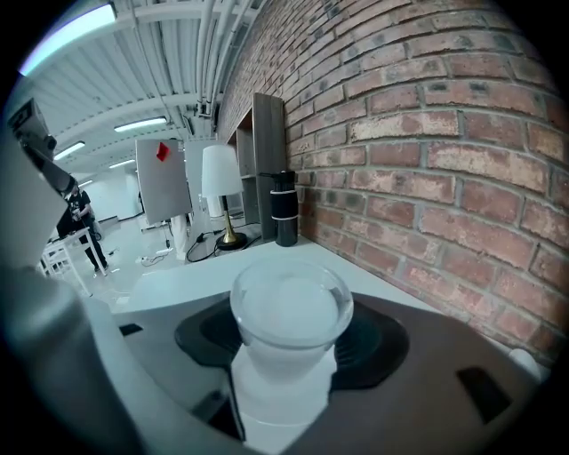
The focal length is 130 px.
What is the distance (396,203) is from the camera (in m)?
0.23

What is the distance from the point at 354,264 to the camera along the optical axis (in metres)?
0.35

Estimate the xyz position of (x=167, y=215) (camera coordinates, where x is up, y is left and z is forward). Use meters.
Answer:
(0.110, 1.286, 1.155)

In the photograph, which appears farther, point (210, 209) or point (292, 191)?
point (210, 209)

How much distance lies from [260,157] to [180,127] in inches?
184.84

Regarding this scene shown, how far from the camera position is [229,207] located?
4.101 feet

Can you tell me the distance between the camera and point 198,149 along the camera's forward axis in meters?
1.23

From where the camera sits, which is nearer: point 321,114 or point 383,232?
point 383,232

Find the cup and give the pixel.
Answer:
(291,311)

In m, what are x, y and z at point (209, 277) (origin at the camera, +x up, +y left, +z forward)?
(-0.139, 0.210, 0.317)

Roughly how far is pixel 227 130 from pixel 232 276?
2054 millimetres

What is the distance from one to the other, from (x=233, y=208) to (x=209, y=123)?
3092 mm

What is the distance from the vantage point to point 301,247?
1.504 ft

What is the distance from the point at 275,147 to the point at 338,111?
0.918 ft

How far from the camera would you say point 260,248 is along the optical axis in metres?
0.46

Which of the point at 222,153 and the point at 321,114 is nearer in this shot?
the point at 321,114

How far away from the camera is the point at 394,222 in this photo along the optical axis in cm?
24.1

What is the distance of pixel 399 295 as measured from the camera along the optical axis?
0.744 feet
